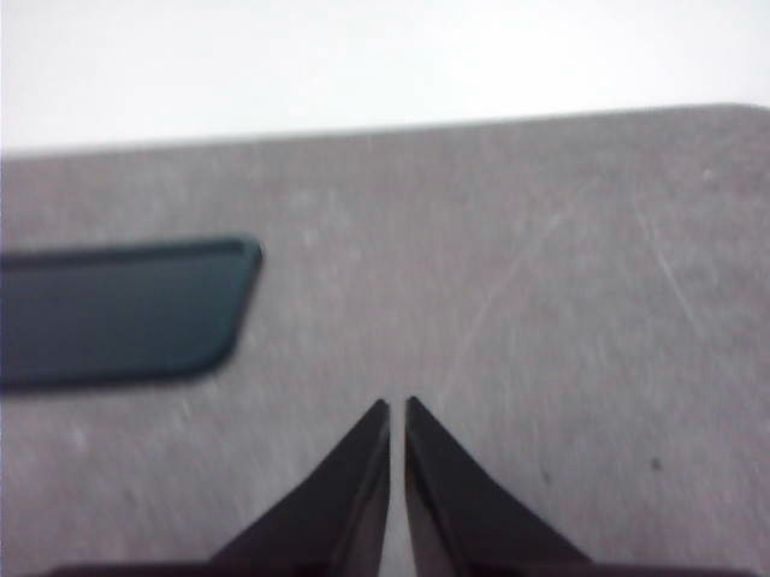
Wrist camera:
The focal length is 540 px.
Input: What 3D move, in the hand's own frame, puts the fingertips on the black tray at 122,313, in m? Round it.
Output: left 0.19 m; down 0.08 m; forward 0.24 m
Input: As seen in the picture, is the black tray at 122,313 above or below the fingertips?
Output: above
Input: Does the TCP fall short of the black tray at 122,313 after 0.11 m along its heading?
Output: yes
